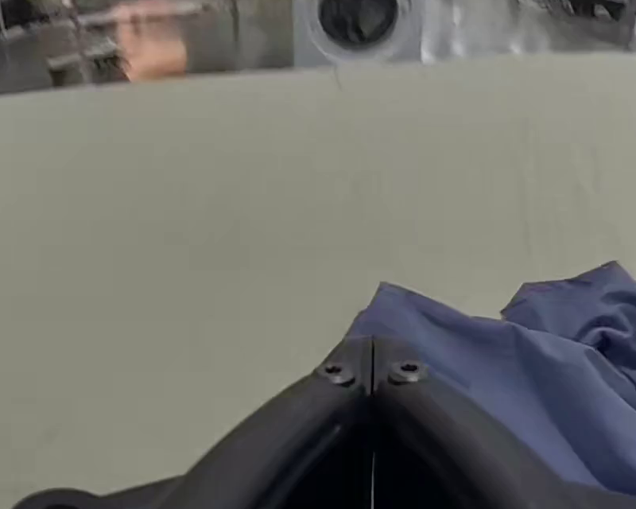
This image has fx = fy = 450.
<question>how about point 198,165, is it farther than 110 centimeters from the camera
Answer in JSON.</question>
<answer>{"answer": false}</answer>
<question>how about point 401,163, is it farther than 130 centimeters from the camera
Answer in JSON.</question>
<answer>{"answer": false}</answer>
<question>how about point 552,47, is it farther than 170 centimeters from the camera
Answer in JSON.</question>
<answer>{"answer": true}</answer>
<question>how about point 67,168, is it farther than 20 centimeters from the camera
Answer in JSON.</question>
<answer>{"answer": true}</answer>
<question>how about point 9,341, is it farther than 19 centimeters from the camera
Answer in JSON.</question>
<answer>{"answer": true}</answer>
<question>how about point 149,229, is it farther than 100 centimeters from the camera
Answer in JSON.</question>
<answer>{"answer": false}</answer>
